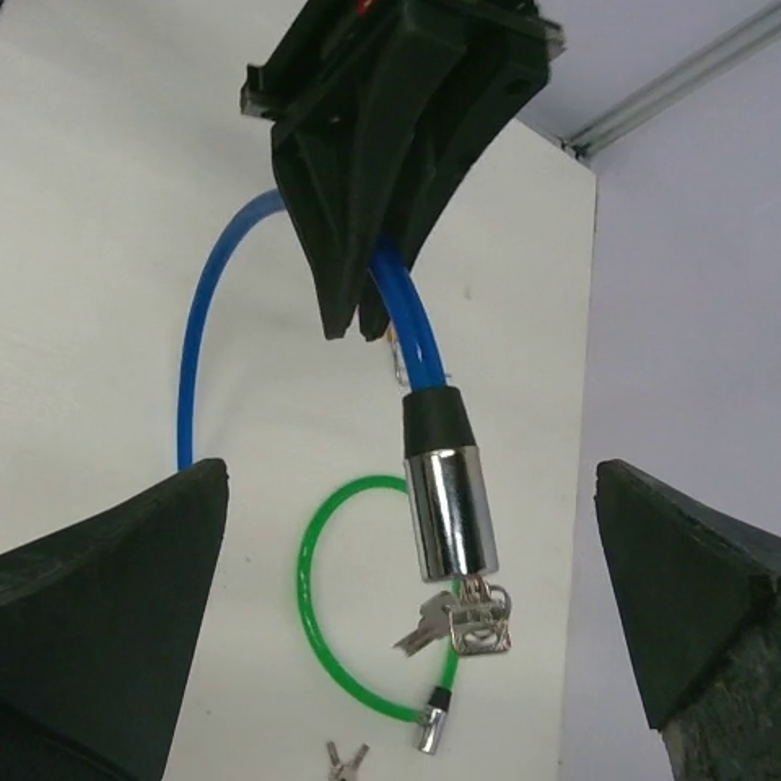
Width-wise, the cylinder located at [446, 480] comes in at 2 cm.
